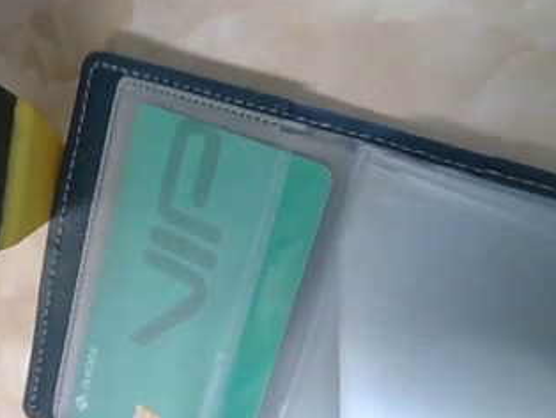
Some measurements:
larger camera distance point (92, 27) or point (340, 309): point (92, 27)
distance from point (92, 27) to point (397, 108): 9 cm
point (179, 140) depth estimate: 16 cm
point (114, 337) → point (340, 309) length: 6 cm
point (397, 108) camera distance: 14 cm
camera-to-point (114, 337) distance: 17 cm
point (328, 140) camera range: 15 cm
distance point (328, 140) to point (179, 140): 3 cm
